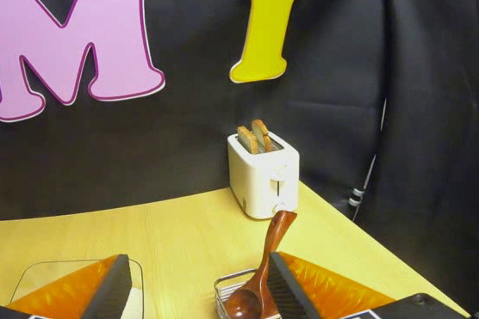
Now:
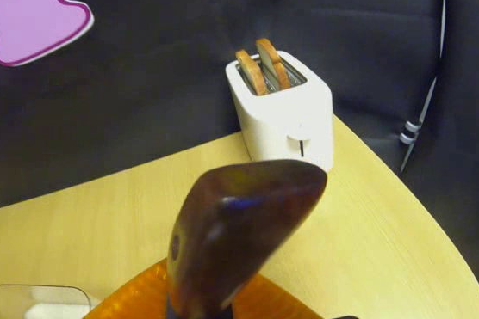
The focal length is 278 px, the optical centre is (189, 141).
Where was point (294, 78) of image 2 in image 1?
[275, 146]
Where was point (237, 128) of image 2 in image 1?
[227, 184]
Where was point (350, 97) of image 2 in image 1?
[312, 169]
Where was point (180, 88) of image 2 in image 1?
[197, 145]
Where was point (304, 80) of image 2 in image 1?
[282, 148]
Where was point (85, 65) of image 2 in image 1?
[143, 115]
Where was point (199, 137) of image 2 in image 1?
[199, 187]
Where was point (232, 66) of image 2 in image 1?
[233, 137]
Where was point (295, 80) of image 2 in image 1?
[275, 147]
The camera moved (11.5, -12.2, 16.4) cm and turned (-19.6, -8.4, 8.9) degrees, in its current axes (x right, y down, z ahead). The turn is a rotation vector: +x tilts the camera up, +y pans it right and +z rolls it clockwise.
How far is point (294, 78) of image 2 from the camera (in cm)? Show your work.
In image 1: (275, 146)
Lens distortion: too large to triangulate
Depth ≈ 39.6 cm
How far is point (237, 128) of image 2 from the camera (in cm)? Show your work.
In image 1: (227, 184)
Lens distortion: too large to triangulate
Depth ≈ 58.5 cm
